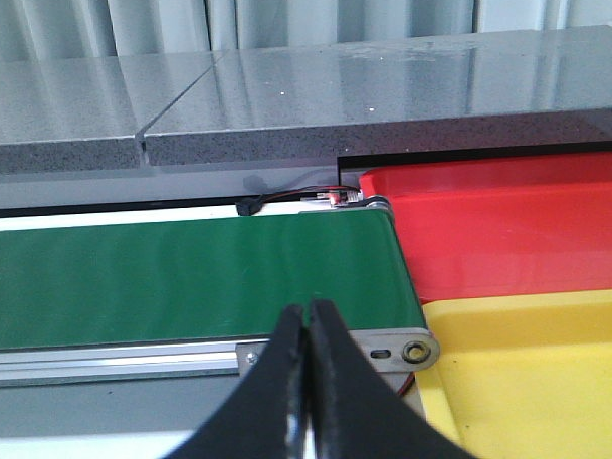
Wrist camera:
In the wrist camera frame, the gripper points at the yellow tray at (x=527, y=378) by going down.
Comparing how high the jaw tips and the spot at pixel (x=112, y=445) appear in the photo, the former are higher.
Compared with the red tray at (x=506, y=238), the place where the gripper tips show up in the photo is lower.
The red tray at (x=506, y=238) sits 47.8 centimetres from the camera.
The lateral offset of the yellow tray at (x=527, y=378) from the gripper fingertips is 14.1 centimetres to the right.
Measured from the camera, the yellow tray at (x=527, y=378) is 31.8 centimetres away.
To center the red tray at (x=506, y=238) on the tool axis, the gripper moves 19.5 centimetres to the right and 12.5 centimetres down.
